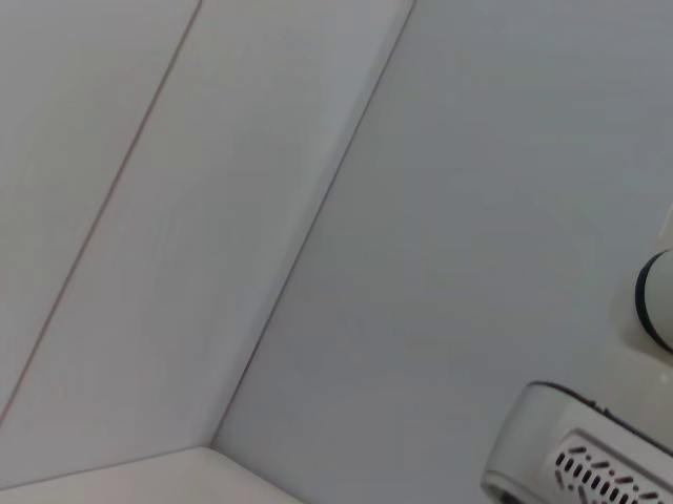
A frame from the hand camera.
**Question:** Are the camera and the spot at (157,210) separated by more than 920 mm? Return a boolean.
**Answer:** false

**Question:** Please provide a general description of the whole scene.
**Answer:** The photo shows plain white and grey panels meeting at a corner, with thin seams running diagonally across the view. A pale surface lies along the bottom left, and parts of light-coloured objects are visible on the right.

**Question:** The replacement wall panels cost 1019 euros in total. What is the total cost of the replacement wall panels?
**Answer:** The replacement wall panels cost 1019 euros in total.

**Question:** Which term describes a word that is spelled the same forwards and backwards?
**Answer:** A palindrome

**Question:** Camera distance of pixel (227,352), in mm?
**Answer:** 752

**Question:** How far is pixel (28,374) located from pixel (276,119), in mm?
**Answer:** 320

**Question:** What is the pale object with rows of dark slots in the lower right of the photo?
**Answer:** It is a light-coloured housing with a slotted grille, although its exact purpose is unclear.

**Question:** is pixel (28,374) closer than 300 mm to the camera
Return a boolean.
**Answer:** false

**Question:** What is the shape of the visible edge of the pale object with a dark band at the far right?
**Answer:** Curved and rounded

